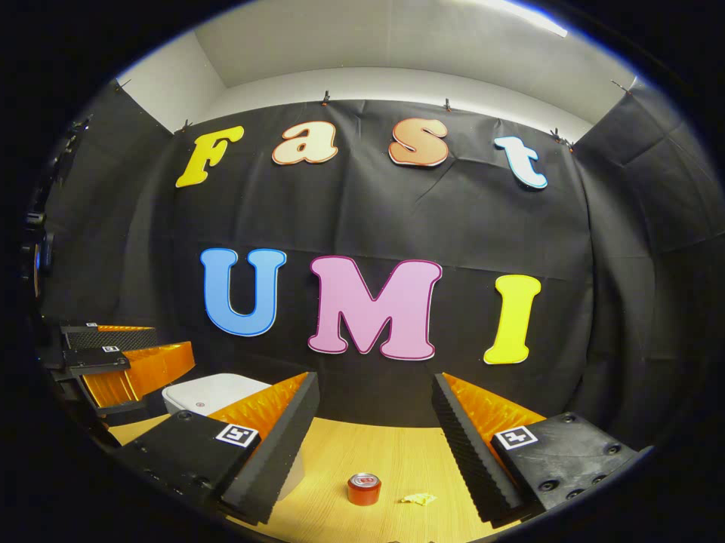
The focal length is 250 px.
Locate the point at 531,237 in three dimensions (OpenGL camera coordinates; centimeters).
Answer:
(52.9, 12.5, -61.6)

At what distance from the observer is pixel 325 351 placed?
24.95 inches

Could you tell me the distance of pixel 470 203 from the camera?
0.64 m

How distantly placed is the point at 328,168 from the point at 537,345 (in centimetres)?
91.3

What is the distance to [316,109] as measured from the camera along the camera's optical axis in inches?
29.41

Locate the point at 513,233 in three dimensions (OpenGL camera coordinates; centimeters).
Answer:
(46.0, 13.6, -62.1)

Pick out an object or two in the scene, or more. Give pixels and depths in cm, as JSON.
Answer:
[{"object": "bare pale wooden desktop", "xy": [382, 452], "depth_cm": 49.5}]

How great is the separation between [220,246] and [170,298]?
30.4cm

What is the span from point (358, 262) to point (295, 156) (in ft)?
1.56

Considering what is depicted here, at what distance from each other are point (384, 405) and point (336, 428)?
0.628ft

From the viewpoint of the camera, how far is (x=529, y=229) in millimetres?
620

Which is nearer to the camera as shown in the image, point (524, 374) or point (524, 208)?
point (524, 374)

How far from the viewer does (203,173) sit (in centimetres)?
68.5

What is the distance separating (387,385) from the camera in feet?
2.04

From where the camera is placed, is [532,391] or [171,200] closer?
[532,391]

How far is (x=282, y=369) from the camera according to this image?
65.9 cm

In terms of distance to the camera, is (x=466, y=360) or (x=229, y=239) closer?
(x=466, y=360)

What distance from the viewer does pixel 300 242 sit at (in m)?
0.66
